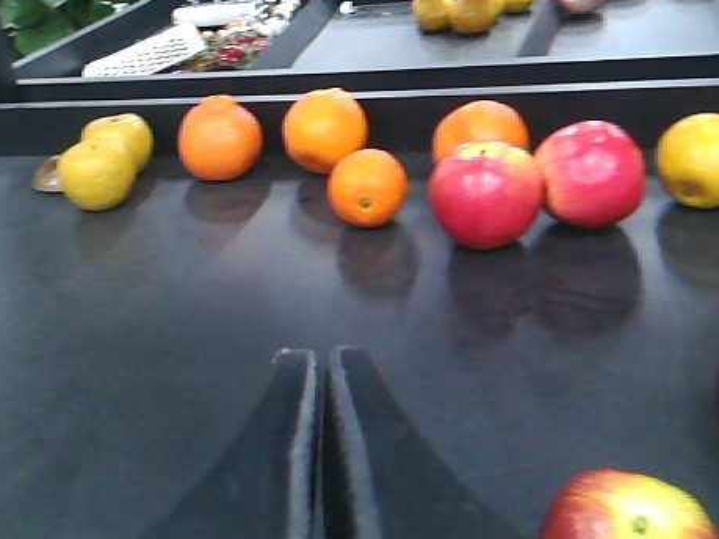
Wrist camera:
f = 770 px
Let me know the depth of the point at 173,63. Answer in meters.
1.266 meters.
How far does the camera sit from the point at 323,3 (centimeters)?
159.4 centimeters.
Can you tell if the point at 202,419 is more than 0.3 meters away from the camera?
Yes.
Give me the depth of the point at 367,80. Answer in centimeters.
99.9 centimeters.
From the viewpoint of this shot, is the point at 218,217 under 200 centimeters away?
Yes.
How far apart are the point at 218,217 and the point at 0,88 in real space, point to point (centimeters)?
51.0 centimeters.
